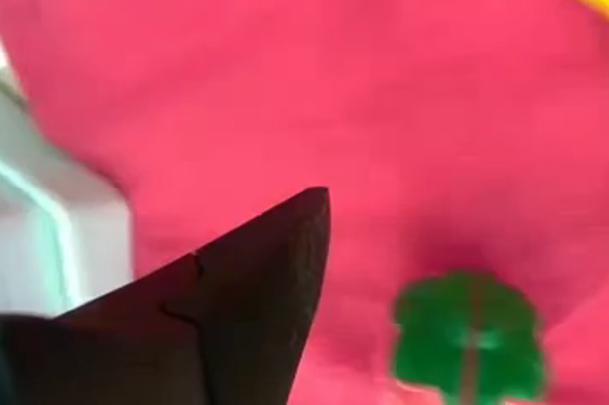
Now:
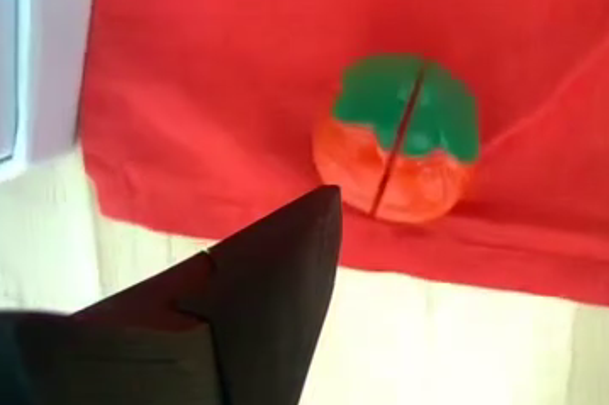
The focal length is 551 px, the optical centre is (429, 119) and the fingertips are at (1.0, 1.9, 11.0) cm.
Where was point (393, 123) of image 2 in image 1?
[456, 380]
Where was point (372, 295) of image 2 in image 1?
out of view
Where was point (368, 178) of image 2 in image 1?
out of view
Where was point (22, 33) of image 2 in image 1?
[71, 287]
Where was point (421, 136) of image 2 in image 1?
[490, 394]
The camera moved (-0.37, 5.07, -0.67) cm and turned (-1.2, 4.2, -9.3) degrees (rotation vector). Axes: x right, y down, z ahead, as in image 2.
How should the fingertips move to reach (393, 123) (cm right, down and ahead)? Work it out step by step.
Match in image 1: (456, 380)
Lens distortion: small
Without the rotation = (456, 380) rotated by (1.2, -4.2, 9.3) degrees = (374, 364)
Shift in y = 364 - 123 = 241 px
Pixels from centre = 364 - 119 = 245 px
Depth = (focal length * move down - pixels from centre * move ahead) / shift = (551 * 5.07 - 245 * (-0.67)) / 241 = (2793.57 - (-164.15)) / 241 = 2957.72 / 241 = 12.3 cm
Right of the camera = (x - centre x) * depth / focal length = (393 - 429) * 12.3 / 551 = -0.8 cm
Down from the camera = (y - centre y) * depth / focal length = (123 - 119) * 12.3 / 551 = 0.1 cm
Offset = (right, down, depth) - fingertips = (-0.8, 0.1, 12.3) - (1.0, 1.9, 11.0) = (-1.8, -1.8, 1.3) cm
Between the fingers? no
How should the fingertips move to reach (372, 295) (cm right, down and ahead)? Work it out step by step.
Match in image 1: out of view, so can't triangulate
Estimated depth: about 17.2 cm
Right of the camera = (x - centre x) * depth / focal length = (372 - 429) * 17.2 / 551 = -1.8 cm
Down from the camera = (y - centre y) * depth / focal length = (295 - 119) * 17.2 / 551 = 5.5 cm
Offset = (right, down, depth) - fingertips = (-1.8, 5.5, 17.2) - (1.0, 1.9, 11.0) = (-2.8, 3.6, 6.2) cm
Between the fingers? no
